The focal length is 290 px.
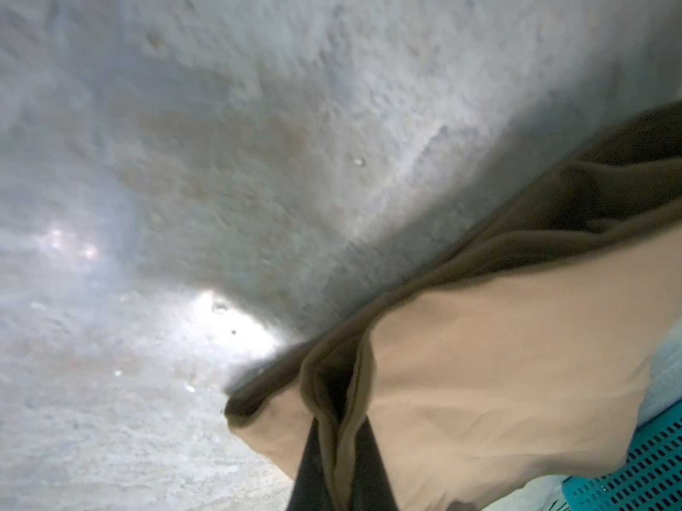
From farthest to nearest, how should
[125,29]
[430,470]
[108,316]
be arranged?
[430,470], [108,316], [125,29]

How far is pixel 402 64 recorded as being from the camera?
0.06 m

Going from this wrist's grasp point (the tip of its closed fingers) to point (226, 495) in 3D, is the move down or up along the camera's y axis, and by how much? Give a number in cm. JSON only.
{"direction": "down", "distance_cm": 5.4}

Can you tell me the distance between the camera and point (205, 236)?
67 millimetres

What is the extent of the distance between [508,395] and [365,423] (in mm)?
100

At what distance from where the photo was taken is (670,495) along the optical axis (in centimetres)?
39.7

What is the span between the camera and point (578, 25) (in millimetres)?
70

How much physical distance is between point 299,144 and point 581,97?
0.260 ft

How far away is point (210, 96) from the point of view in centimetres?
5.4

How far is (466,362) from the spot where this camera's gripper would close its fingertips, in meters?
0.06

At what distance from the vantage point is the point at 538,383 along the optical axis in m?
0.15

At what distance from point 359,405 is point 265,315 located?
37mm

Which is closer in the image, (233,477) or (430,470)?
(233,477)

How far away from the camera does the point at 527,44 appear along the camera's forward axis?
68 mm

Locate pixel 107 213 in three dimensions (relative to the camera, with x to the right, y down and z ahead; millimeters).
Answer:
(-48, -8, 59)

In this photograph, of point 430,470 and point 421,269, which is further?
point 430,470

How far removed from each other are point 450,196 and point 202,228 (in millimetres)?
67

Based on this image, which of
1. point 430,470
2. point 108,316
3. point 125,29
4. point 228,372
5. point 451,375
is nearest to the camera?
point 125,29

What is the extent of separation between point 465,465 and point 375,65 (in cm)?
24.0

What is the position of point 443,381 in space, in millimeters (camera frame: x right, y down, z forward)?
(43, 50, 120)

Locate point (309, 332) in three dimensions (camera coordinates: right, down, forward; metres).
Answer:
(-0.010, 0.024, 0.095)

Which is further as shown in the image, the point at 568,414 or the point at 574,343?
the point at 568,414

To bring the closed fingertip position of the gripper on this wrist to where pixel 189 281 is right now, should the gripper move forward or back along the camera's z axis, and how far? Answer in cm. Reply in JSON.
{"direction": "back", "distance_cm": 2.3}

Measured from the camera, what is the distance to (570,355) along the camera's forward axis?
13.6cm

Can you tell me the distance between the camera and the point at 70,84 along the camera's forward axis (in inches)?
1.88

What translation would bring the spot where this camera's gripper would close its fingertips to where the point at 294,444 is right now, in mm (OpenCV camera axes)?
(-18, 23, 24)
